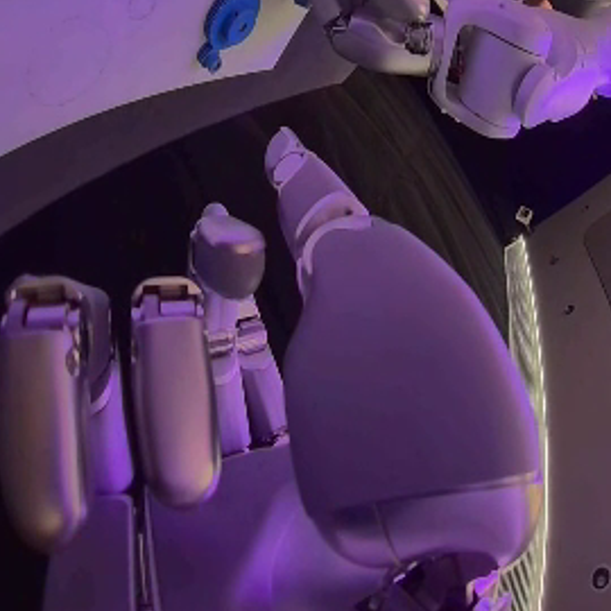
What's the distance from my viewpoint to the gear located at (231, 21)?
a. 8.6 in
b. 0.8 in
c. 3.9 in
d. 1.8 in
a. 8.6 in
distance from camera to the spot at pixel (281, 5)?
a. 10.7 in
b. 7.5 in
a. 10.7 in
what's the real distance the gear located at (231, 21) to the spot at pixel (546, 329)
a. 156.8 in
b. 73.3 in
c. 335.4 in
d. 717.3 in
b. 73.3 in
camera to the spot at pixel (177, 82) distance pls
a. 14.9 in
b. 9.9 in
b. 9.9 in
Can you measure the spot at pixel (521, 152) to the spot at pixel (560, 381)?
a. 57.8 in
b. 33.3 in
a. 57.8 in
